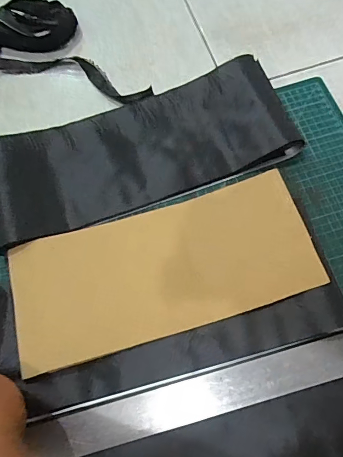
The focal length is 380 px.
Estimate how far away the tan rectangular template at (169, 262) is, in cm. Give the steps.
Endpoints: (14, 314), (306, 228)
Actual size ≈ 33.0 cm
Size in pixels = √((306 - 14)² + (314 - 228)²) = 304 px
Distance = focal length · actual size / size in pixels = 380 · 33.0 / 304 = 41.2 cm
